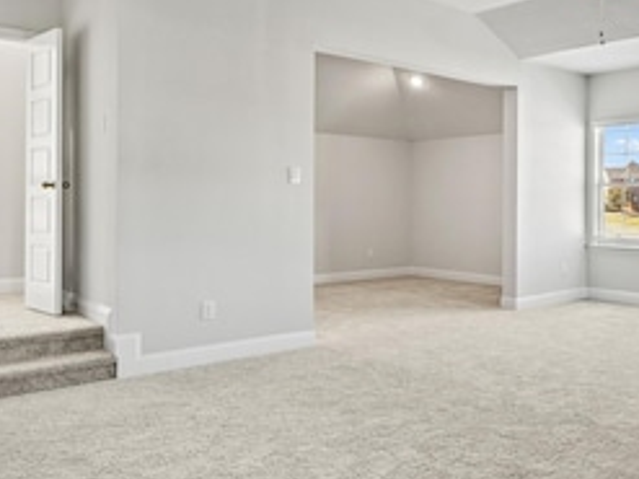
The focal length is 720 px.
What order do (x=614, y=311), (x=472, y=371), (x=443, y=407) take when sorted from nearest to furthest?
(x=443, y=407), (x=472, y=371), (x=614, y=311)

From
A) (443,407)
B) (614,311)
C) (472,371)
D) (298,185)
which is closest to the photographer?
(443,407)

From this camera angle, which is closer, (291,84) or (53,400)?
(53,400)

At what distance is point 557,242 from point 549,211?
1.25 feet

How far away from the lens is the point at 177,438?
3.97 m

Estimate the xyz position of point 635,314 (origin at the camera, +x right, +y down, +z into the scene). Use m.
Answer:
(3.18, 0.78, 6.86)

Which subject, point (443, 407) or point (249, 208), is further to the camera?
point (249, 208)

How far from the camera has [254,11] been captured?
221 inches

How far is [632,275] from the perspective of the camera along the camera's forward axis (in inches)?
298

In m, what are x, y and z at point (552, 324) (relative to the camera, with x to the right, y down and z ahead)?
(2.18, 0.81, 6.54)

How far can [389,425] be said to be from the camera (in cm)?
393

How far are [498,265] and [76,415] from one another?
6499 mm

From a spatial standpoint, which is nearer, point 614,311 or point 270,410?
point 270,410

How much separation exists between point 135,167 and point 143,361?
128cm

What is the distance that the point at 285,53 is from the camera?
5.78 metres

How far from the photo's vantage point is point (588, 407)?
13.0ft

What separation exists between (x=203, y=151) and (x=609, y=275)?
481 cm

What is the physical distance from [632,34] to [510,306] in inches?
121

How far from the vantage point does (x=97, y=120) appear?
552cm

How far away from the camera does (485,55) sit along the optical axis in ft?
23.0

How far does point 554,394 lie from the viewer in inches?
168

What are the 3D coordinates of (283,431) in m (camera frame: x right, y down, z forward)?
(-0.14, 0.98, 3.98)

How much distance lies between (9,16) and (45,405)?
3009 mm
